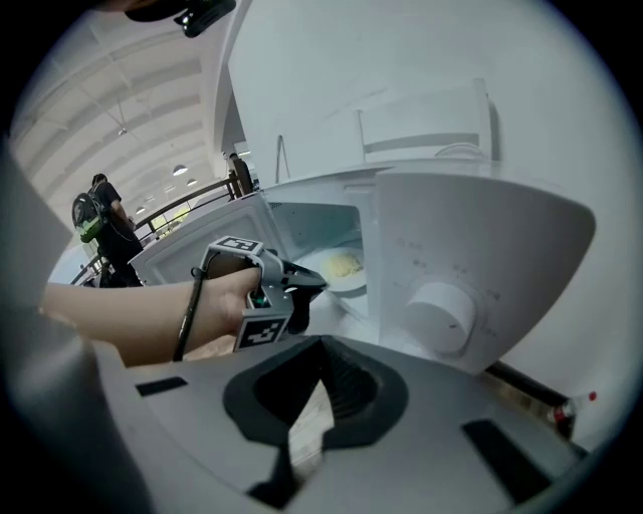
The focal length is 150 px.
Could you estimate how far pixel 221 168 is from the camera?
346.2 centimetres

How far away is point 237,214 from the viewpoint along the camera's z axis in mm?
306

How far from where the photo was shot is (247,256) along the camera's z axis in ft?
0.585

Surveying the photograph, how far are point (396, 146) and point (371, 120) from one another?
4.19 inches

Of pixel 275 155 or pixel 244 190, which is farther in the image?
pixel 244 190

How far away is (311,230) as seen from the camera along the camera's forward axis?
428 millimetres

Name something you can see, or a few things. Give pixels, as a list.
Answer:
- person (100,215)

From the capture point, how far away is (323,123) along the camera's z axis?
466mm

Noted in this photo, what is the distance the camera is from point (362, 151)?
398 millimetres

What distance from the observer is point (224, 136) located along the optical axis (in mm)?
2536

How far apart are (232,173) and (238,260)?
3.005 metres

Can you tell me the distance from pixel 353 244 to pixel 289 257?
183 mm

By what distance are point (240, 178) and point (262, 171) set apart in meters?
1.543

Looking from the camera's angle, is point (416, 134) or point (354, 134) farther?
point (354, 134)

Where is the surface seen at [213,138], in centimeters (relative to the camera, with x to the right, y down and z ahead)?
(-240.4, -269.3, 239.2)

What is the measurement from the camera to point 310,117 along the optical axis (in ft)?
1.596

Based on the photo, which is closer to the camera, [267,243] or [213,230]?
[213,230]

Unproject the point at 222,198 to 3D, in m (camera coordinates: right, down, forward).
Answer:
(-1.714, -1.054, 2.242)
